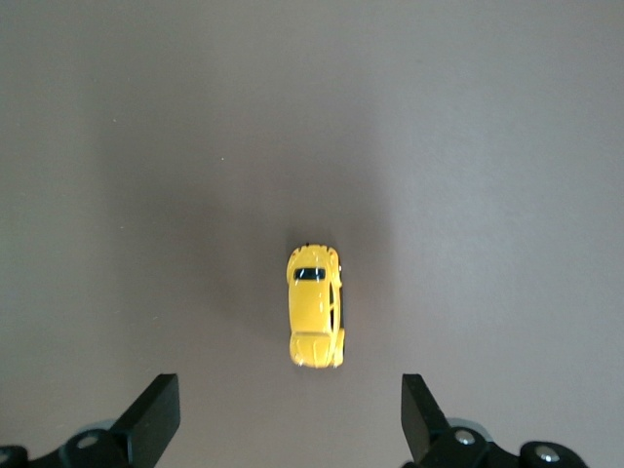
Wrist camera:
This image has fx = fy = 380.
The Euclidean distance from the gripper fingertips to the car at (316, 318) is 13.8 centimeters.
